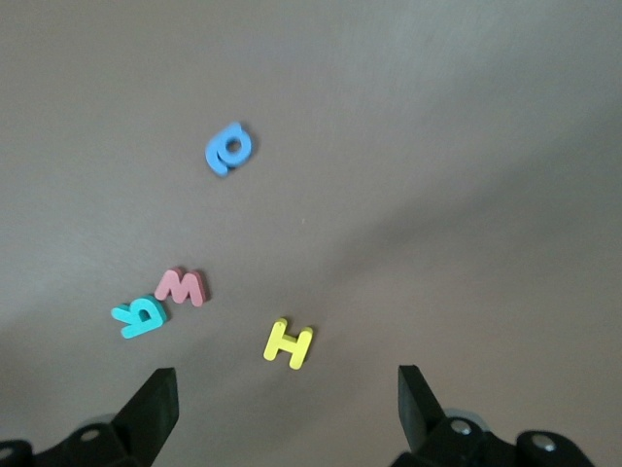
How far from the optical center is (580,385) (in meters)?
0.281

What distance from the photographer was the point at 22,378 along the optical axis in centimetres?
29.9

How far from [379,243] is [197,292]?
0.135 meters

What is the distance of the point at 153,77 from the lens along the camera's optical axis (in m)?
0.256

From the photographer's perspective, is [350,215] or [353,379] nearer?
[350,215]

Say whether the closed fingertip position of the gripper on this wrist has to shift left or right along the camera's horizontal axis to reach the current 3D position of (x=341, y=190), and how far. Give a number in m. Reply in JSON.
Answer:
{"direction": "right", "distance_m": 0.031}

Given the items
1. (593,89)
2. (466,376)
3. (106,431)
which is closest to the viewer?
(106,431)

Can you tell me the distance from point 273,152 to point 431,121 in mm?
109

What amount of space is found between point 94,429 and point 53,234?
22.3 cm

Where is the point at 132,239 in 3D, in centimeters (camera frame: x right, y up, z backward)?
(-13.3, -0.3, -27.5)

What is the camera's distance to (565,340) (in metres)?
0.276

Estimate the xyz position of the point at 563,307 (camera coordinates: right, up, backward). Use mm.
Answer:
(182, -53, -271)

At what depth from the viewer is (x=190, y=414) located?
29.9cm

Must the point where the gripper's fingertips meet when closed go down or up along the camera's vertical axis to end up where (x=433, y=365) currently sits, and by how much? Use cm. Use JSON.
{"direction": "down", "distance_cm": 3.9}

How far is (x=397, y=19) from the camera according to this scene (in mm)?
244

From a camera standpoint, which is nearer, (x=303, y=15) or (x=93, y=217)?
(x=303, y=15)

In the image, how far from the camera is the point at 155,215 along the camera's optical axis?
0.271 meters

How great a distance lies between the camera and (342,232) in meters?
0.268

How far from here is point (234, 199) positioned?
26.7 centimetres

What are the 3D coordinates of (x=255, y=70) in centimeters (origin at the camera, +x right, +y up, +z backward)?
(-3.9, 11.1, -25.3)

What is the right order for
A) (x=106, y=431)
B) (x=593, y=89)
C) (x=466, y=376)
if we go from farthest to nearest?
(x=466, y=376) > (x=593, y=89) > (x=106, y=431)

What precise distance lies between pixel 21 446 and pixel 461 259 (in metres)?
0.252

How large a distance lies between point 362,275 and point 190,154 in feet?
0.491

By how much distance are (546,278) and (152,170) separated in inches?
11.52

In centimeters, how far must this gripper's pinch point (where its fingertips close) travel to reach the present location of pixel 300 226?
12.4

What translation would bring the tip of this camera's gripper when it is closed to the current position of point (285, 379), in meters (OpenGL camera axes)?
(-0.011, -0.052, -0.126)

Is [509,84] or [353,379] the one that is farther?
[353,379]
